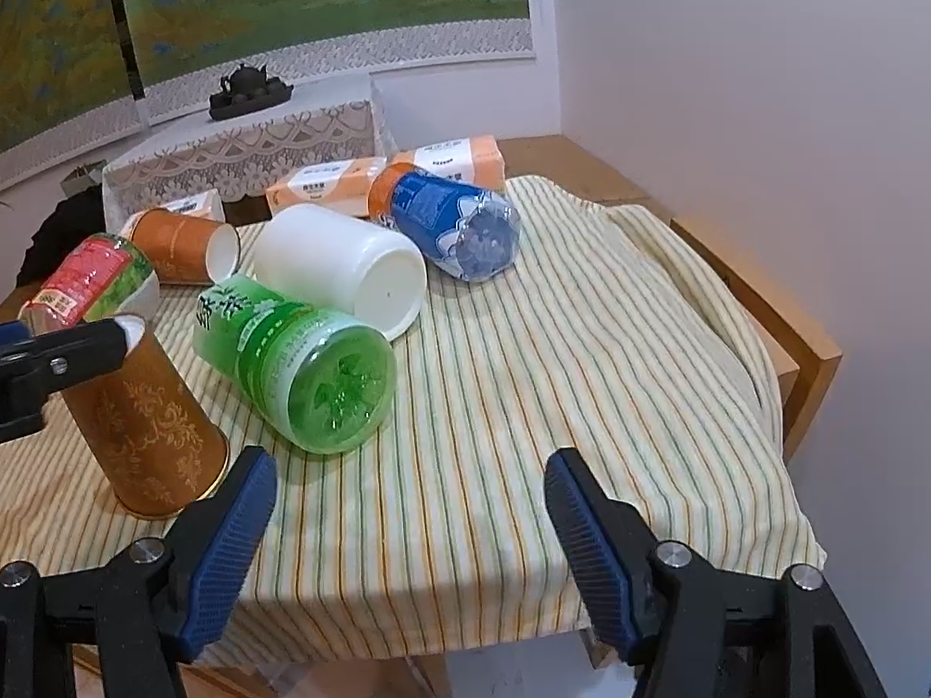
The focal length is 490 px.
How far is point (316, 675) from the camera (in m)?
0.743
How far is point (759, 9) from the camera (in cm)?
56.5
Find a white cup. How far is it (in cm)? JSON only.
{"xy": [324, 258], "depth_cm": 27.1}
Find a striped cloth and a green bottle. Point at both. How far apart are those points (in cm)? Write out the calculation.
Striped cloth: pixel (610, 343), depth ~ 27.0 cm
Green bottle: pixel (320, 372), depth ~ 20.4 cm
Gap in the image plane ~ 15.6 cm
Depth gap = 27.0 - 20.4 = 6.6 cm
Straight-line distance = sqrt(gap in the image plane**2 + depth gap**2) = sqrt(15.6**2 + 6.6**2) = 16.9 cm
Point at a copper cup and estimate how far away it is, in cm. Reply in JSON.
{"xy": [157, 447], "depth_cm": 19.5}
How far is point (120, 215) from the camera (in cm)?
108.9
